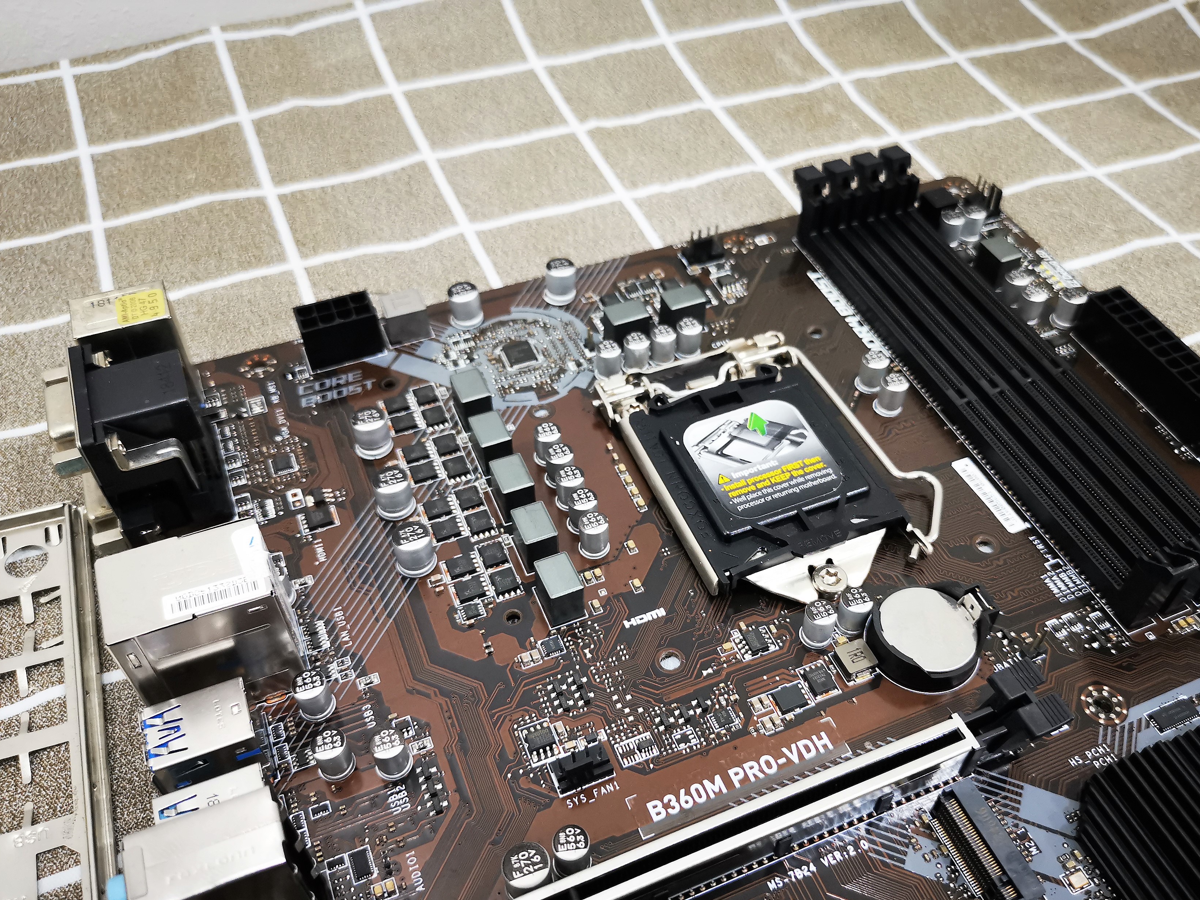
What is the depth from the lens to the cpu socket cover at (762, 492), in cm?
22.9
